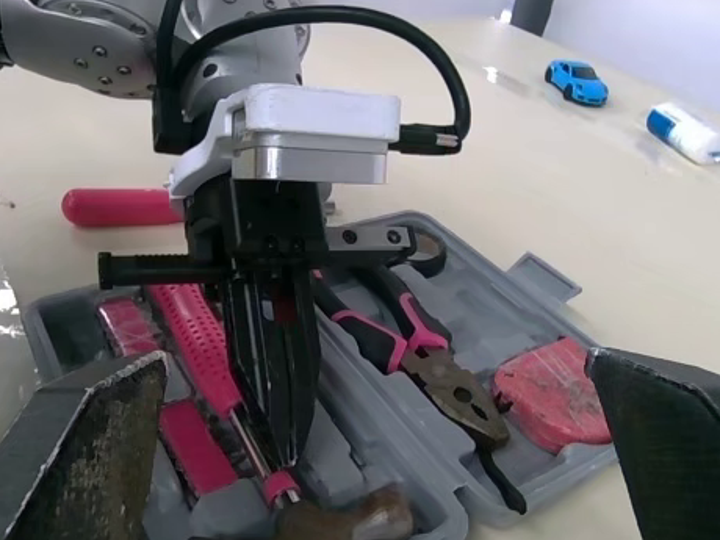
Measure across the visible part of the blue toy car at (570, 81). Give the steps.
Actual size ≈ 6.8 cm
Edge pixels: (547, 79), (606, 86)
Size in the image = sqrt((606 - 547)^2 + (86 - 79)^2) = 59 px
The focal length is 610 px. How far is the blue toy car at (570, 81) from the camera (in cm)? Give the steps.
Distance = focal length * actual size / size in the image = 610 * 6.8 / 59 = 70.3 cm
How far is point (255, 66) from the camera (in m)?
0.233
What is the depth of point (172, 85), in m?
0.241
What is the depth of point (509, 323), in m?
0.329
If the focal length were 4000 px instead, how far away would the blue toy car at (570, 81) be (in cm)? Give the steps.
Distance = focal length * actual size / size in the image = 4000 * 6.8 / 59 = 461.0 cm
